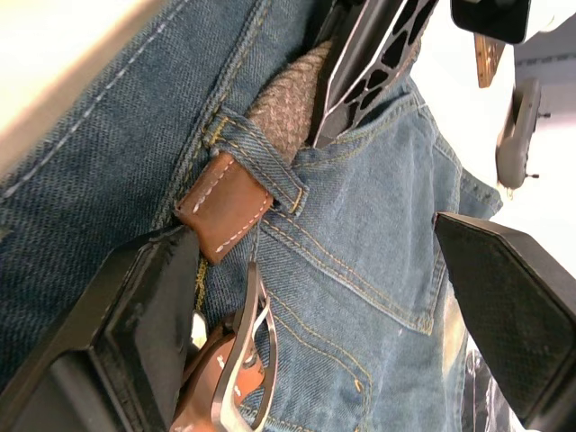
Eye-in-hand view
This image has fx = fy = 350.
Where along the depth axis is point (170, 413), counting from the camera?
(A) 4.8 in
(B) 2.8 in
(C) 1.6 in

(B) 2.8 in

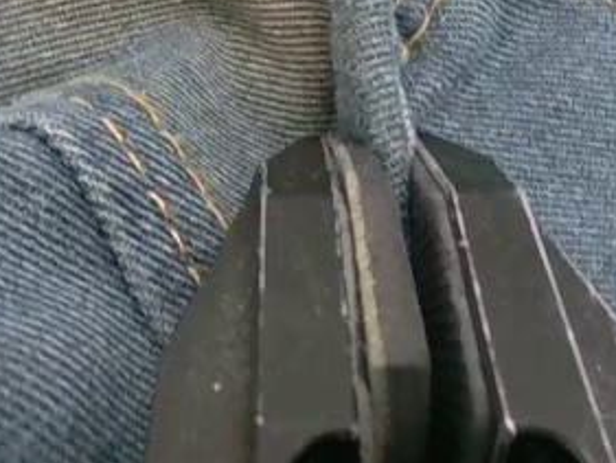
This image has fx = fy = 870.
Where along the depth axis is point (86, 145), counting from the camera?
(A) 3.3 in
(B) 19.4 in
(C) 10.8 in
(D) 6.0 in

(A) 3.3 in

